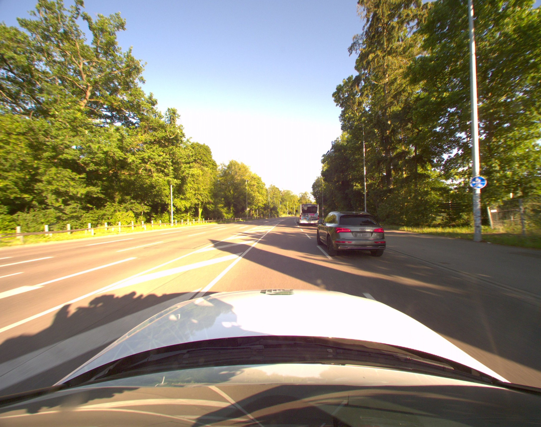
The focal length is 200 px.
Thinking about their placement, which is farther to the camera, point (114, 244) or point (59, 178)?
point (59, 178)

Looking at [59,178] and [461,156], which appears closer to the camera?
[461,156]

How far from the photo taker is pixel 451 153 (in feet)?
51.0

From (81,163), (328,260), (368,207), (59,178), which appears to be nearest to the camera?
(328,260)

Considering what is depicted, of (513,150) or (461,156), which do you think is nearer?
(513,150)

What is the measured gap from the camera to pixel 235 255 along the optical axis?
24.9 ft

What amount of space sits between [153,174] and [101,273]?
17443mm

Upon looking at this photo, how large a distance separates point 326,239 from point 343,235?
1757mm

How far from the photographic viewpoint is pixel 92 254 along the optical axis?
323 inches

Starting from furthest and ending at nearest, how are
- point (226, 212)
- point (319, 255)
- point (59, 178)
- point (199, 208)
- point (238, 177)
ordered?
point (238, 177) > point (226, 212) > point (199, 208) > point (59, 178) > point (319, 255)

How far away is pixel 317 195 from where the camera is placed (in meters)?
79.7

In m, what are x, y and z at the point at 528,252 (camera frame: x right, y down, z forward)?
(9.05, 1.41, 7.21)

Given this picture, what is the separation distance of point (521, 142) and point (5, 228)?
34.8m

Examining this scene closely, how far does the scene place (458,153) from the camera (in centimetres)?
1477

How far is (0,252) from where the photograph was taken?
32.0 ft

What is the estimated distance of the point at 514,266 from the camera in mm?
5622

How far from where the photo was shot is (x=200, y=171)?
1549 inches

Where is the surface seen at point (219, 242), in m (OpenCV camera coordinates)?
(-3.04, 1.66, 11.16)

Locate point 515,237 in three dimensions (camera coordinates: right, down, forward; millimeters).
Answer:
(11153, 1154, 9355)

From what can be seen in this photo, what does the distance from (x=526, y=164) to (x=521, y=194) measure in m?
1.87

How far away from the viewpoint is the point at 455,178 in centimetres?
1344

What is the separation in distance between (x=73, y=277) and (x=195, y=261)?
115 inches

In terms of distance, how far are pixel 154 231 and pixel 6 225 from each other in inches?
383
